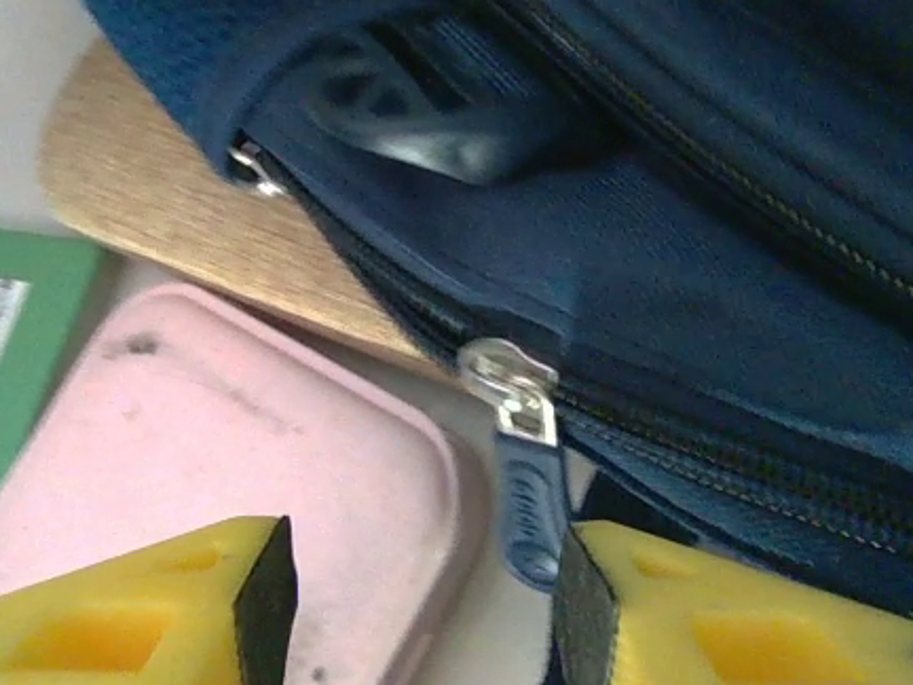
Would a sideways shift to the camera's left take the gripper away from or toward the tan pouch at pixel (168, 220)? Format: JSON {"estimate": "toward"}
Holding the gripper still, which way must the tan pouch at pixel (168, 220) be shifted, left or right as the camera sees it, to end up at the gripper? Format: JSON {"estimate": "right"}
